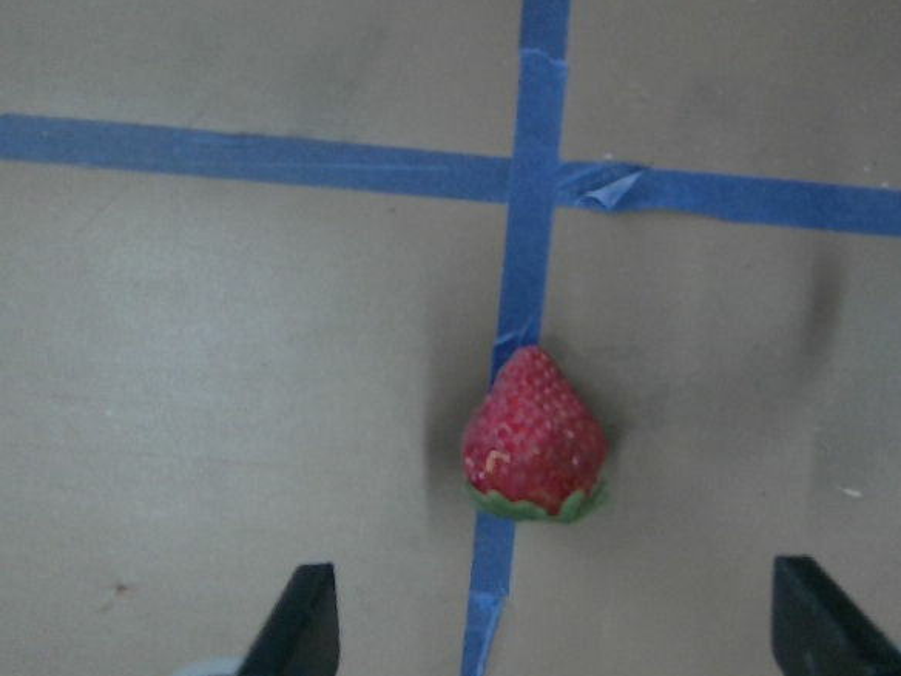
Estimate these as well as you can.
Q: what sideways move puts the gripper in line with the strawberry? Report lengths in millimeters.
A: left by 5
Q: In the eye-in-hand camera, how far vertically is the strawberry from the gripper's approach line? Report lengths in millimeters.
A: up by 35
Q: Estimate how far from the lens the strawberry is. Report lengths in millimeters.
A: 143
